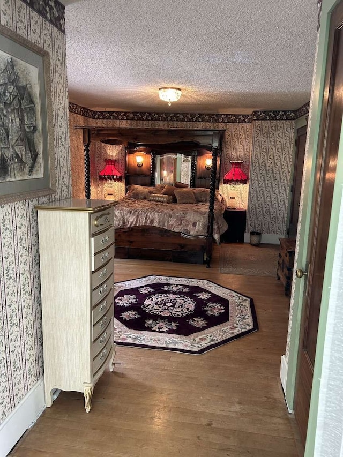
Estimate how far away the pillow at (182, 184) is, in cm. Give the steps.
Edges: (174, 183), (188, 186)
Real span ≈ 29.3 cm
Span in the image = √((188 − 174)² + (186 − 183)²) = 14 px
Focal length ≈ 330 px
Distance from the camera = focal length × real span / span in the image = 330 × 29.3 / 14 = 690.6 cm
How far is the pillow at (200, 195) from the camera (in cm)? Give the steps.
Edges: (194, 193), (209, 193)
Real span ≈ 29.4 cm
Span in the image = 209 − 194 = 15 px
Distance from the camera = focal length × real span / span in the image = 330 × 29.4 / 15 = 646.8 cm
